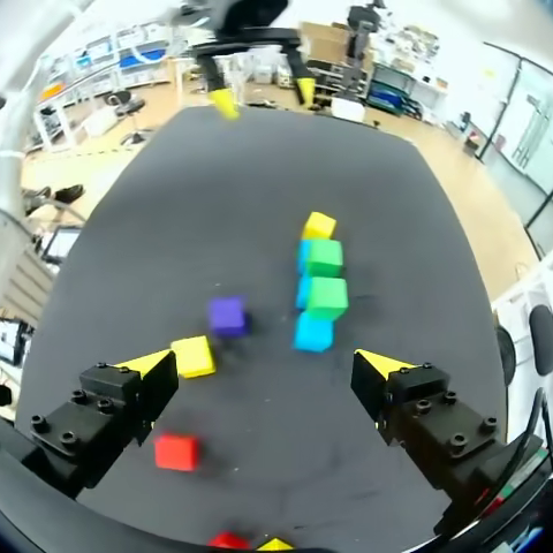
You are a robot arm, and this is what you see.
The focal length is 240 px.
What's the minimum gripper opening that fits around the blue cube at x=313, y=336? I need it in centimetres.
3.4

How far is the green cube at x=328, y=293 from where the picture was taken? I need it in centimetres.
20.8

